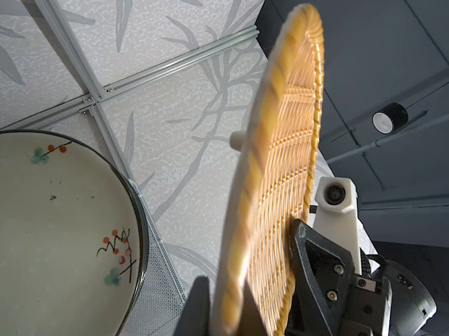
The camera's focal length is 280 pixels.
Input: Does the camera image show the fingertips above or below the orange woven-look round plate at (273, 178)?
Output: below
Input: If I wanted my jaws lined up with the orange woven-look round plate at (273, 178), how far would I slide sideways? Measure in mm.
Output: 30 right
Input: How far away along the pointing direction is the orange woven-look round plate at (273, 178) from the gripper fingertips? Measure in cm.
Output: 6.6
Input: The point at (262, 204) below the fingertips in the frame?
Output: no
